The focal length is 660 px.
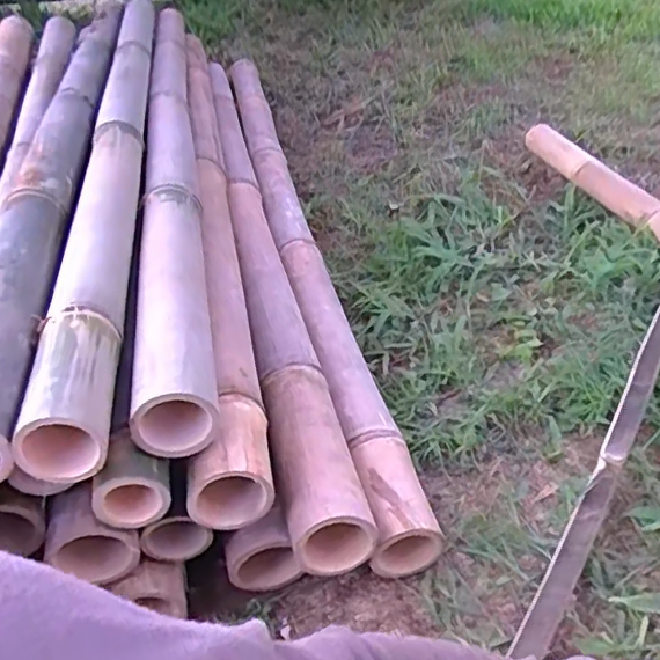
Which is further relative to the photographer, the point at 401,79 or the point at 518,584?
the point at 401,79

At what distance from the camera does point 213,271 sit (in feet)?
2.90

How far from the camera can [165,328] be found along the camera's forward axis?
633 mm

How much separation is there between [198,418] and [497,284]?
2.363ft

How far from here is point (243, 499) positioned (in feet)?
2.06

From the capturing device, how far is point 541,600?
2.159ft

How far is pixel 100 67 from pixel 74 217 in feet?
2.71

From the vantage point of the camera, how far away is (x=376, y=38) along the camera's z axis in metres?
2.47

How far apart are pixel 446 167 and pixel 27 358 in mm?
1146

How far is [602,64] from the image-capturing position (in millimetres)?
2040

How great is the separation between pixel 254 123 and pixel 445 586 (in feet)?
4.58

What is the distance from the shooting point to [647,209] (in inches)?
45.37

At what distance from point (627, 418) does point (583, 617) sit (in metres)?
0.26

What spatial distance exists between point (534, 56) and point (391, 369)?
5.329 feet

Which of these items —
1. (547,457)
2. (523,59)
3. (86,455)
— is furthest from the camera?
(523,59)

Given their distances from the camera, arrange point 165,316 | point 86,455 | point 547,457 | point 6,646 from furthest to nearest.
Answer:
point 547,457 → point 165,316 → point 86,455 → point 6,646

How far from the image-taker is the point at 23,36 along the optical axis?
5.354 feet

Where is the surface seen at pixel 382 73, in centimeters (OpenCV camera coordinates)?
(16.7, -81.5, 211.2)

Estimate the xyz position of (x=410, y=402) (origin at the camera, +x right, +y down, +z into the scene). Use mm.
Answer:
(111, 100, 919)

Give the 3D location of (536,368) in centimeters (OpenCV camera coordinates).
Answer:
(29.9, 5.6, 96.2)

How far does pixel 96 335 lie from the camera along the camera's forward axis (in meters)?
0.62

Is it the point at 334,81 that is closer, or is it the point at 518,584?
the point at 518,584

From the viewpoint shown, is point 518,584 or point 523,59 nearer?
point 518,584
